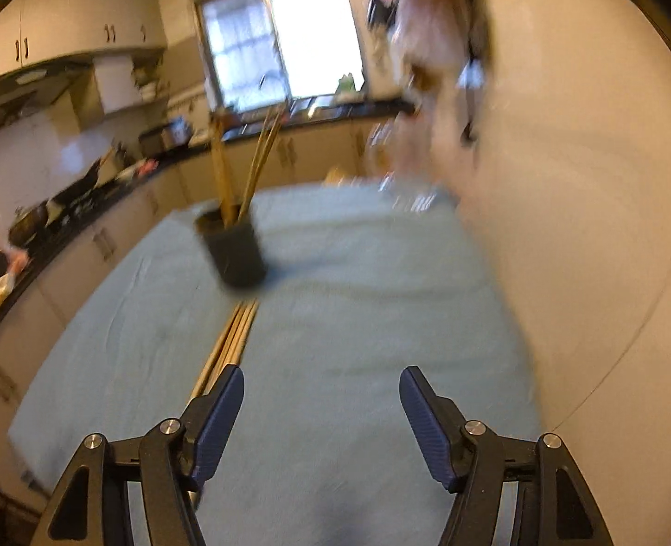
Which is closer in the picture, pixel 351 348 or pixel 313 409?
pixel 313 409

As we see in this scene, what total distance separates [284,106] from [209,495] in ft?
6.982

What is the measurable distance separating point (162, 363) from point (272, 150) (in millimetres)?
1419

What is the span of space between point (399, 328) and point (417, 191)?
0.298 metres

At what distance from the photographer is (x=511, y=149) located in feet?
1.378

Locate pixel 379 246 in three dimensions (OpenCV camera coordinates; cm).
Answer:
(6.3, -3.8, 40.2)

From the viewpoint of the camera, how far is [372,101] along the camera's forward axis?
1.628 metres

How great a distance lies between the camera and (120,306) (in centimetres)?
38.2

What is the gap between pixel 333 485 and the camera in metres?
0.164

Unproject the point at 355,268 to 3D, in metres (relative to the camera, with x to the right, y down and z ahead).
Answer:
(0.026, -0.006, 0.370)

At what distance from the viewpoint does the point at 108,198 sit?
1.035 m

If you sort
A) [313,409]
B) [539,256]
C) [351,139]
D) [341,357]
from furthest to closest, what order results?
[351,139], [539,256], [341,357], [313,409]

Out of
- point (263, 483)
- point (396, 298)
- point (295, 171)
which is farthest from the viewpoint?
point (295, 171)

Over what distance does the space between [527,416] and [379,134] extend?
1.551ft

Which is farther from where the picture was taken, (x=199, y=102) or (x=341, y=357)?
(x=199, y=102)

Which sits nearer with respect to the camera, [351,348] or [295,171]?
[351,348]

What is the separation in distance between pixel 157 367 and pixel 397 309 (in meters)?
0.284

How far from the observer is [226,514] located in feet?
0.478

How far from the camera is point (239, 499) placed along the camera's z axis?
0.515 feet

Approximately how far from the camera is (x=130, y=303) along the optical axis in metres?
0.383

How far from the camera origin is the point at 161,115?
1.744m

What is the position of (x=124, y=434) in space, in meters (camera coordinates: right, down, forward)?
(-0.218, 0.164, 0.198)

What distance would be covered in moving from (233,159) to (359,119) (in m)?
0.739
